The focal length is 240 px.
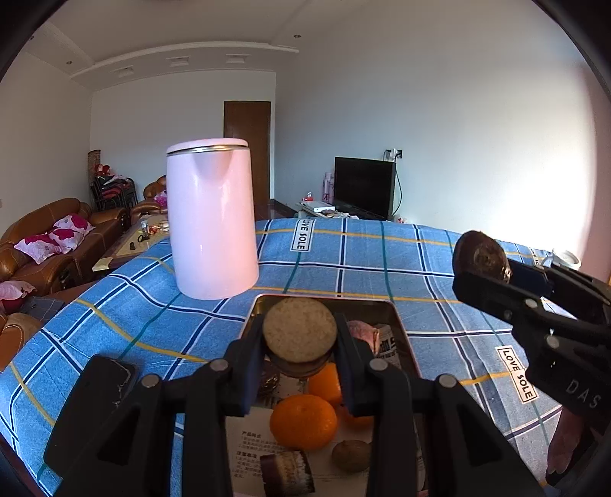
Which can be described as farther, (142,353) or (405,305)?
(405,305)

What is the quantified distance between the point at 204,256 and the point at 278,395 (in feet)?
0.650

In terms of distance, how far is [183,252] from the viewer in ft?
0.952

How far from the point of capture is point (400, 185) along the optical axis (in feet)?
5.055

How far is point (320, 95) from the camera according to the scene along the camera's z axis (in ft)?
7.710

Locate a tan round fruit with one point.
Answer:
[300,330]

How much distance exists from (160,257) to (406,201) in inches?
67.33

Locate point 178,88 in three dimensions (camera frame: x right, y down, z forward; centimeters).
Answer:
(-208.3, -298.9, 278.9)

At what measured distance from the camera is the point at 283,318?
0.101 meters

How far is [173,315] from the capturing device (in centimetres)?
27.0

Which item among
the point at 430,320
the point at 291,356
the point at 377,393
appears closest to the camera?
the point at 377,393

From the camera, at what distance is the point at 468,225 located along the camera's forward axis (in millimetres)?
1164

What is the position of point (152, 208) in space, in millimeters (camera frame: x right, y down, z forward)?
(-2014, -725, 2702)

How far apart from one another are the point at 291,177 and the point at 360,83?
201.3cm

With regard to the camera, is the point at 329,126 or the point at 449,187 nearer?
the point at 449,187

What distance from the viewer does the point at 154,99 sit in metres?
2.677

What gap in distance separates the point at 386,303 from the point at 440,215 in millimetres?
1455

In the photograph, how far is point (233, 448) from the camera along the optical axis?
0.128 meters
